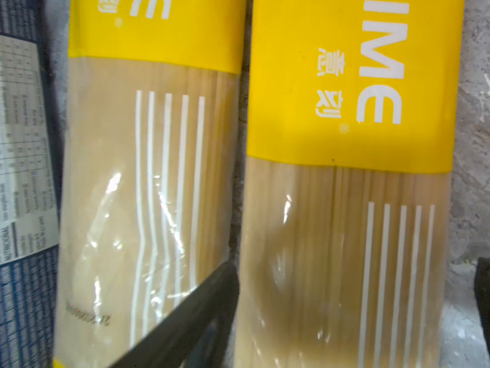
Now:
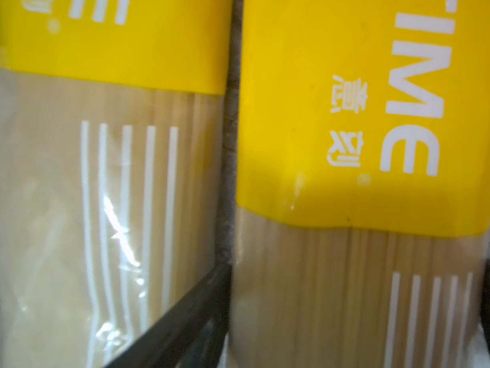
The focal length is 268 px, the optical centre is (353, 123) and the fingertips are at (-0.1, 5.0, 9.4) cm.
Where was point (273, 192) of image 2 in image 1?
[274, 140]
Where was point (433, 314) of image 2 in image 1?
[402, 235]
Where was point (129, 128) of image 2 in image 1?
[169, 95]
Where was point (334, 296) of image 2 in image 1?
[323, 220]
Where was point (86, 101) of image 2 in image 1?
[140, 75]
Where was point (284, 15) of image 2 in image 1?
[282, 7]
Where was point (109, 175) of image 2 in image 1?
[155, 130]
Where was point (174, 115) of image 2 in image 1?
[202, 87]
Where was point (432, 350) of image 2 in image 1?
[402, 265]
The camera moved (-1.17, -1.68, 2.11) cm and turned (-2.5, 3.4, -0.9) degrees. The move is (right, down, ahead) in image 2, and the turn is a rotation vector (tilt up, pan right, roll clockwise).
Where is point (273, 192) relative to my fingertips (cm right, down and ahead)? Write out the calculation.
In image 1: (274, 140)
Lens distortion: small
With the camera's turn undone = (274, 140) rotated by (2.5, -3.4, 0.9) degrees = (256, 127)
Disparity in y = 127 - 192 = -65 px
Pixels from centre = 127 - 123 = 4 px
Depth = (focal length * move down - pixels from centre * move ahead) / disparity = (268 * (-1.68) - 4 * 2.11) / (-65) = (-450.24 - 8.44) / (-65) = -458.68 / (-65) = 7.1 cm
Right of the camera = (x - centre x) * depth / focal length = (273 - 353) * 7.1 / 268 = -2.1 cm
Down from the camera = (y - centre y) * depth / focal length = (192 - 123) * 7.1 / 268 = 1.8 cm
Offset = (right, down, depth) - fingertips = (-2.1, 1.8, 7.1) - (-0.1, 5.0, 9.4) = (-2.0, -3.2, -2.3) cm
Between the fingers? no
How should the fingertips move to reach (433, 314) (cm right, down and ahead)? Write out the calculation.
In image 1: (402, 235)
Lens distortion: small
With the camera's turn undone = (402, 235) rotated by (2.5, -3.4, 0.9) degrees = (383, 221)
Disparity in y = 221 - 314 = -93 px
Pixels from centre = 221 - 123 = 98 px
Depth = (focal length * move down - pixels from centre * move ahead) / disparity = (268 * (-1.68) - 98 * 2.11) / (-93) = (-450.24 - 206.78) / (-93) = -657.02 / (-93) = 7.1 cm
Right of the camera: about 2.2 cm
Down from the camera: about 4.7 cm
Offset = (right, down, depth) - fingertips = (2.2, 4.7, 7.1) - (-0.1, 5.0, 9.4) = (2.3, -0.3, -2.3) cm
Between the fingers? maybe
